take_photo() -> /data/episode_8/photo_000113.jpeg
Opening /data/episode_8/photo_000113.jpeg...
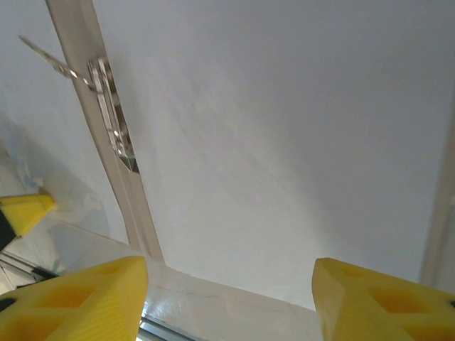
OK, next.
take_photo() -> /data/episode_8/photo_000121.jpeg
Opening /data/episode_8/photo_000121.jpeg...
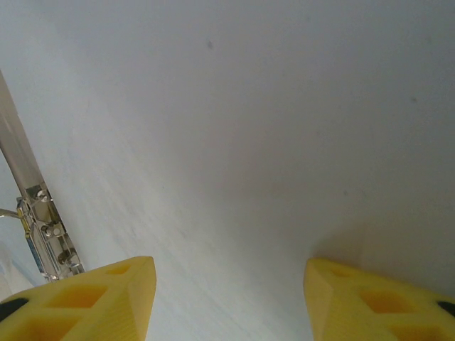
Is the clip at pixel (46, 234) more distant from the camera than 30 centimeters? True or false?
false

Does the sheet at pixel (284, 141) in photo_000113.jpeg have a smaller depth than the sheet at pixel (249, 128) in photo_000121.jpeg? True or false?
false

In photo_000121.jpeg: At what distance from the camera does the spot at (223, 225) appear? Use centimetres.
11.1 centimeters

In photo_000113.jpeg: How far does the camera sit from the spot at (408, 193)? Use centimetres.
14.9 centimeters

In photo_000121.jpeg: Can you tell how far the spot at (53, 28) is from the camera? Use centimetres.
13.0 centimeters

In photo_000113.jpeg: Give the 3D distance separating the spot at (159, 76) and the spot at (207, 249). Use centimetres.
15.3 centimeters

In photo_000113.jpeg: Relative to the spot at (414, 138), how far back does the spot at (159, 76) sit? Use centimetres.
6.2 centimeters

